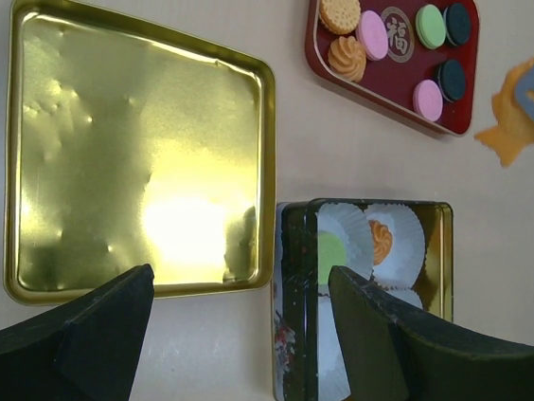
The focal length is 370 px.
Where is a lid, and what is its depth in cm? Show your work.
Pixel: (139, 141)
Edges: (7, 151), (274, 158)
Span in pixels = √((274 - 7)² + (158 - 151)²) = 267 px
Physical span ≈ 17.7 cm
Distance = focal length × physical span / span in pixels = 370 × 17.7 / 267 = 24.5 cm
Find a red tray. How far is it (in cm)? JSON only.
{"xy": [385, 74], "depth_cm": 36.5}
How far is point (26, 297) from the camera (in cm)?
20.8
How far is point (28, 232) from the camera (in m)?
0.211
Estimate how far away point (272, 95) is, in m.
0.288
